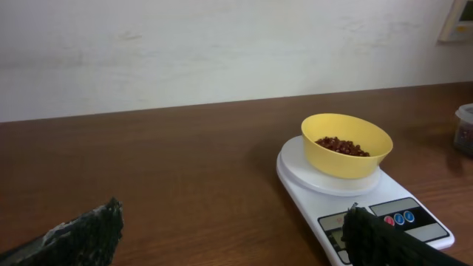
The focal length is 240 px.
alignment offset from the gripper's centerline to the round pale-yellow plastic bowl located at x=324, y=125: Right 0.14 m, down 0.09 m.
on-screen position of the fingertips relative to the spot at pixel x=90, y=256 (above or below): Above.
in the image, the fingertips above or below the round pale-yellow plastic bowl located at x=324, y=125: Below.
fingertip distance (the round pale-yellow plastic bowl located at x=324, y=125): 0.33 m.
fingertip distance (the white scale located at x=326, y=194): 0.25 m.
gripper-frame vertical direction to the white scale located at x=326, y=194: Down.
